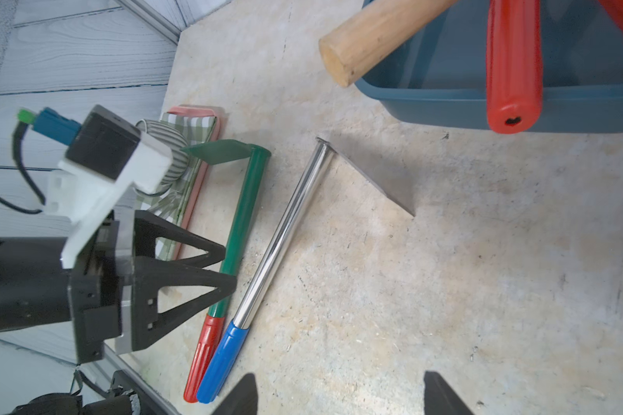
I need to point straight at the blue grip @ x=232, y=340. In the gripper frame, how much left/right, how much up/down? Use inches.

Left 5.5 inches and down 6.8 inches.

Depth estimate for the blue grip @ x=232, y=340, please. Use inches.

12.8 inches.

